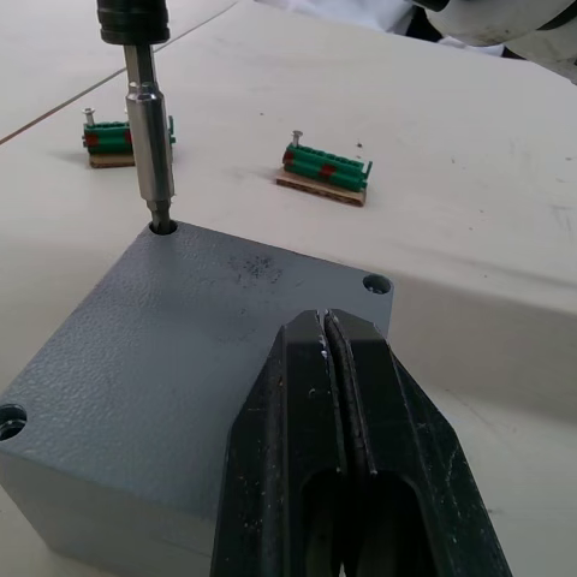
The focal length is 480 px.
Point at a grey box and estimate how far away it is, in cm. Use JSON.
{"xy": [112, 423], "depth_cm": 9.0}
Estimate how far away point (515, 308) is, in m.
0.214
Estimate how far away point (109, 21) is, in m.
0.096
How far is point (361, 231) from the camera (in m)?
0.242
